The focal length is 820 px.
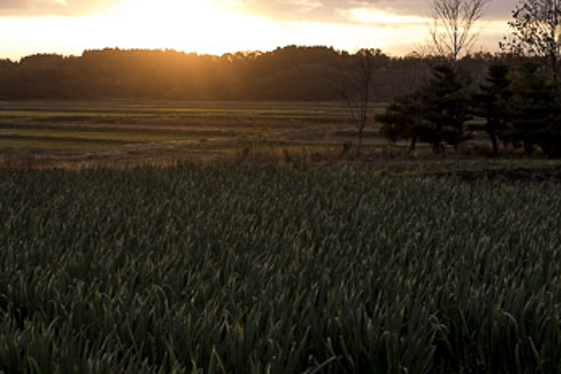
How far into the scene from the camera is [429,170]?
876 inches

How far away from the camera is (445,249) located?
27.3 feet

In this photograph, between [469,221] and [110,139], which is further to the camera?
[110,139]

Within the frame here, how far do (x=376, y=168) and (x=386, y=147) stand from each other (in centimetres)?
1643

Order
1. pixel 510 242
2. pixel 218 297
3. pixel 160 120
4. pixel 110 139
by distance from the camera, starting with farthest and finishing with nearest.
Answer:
pixel 160 120 > pixel 110 139 > pixel 510 242 > pixel 218 297

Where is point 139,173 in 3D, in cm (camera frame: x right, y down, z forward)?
(-303, -29, 1735)

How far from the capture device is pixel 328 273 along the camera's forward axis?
22.6 feet

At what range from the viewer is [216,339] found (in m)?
5.09

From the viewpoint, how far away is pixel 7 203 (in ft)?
38.7

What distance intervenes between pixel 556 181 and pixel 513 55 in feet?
105

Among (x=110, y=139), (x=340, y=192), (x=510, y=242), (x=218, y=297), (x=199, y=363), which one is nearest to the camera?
(x=199, y=363)

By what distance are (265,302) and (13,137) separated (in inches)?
1708

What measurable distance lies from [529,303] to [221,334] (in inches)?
84.3

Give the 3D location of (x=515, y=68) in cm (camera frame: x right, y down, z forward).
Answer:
(1298, -659, 4760)

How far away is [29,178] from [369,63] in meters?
28.5

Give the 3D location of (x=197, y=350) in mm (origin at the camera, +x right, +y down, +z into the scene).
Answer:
(-513, 1009, 4996)

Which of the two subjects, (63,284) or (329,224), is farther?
(329,224)

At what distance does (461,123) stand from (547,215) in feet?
79.0

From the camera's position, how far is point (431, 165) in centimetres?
2372

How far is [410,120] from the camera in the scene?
36185 mm

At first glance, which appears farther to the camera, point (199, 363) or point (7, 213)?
point (7, 213)

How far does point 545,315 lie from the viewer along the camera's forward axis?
18.4 ft

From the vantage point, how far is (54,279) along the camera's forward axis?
623cm
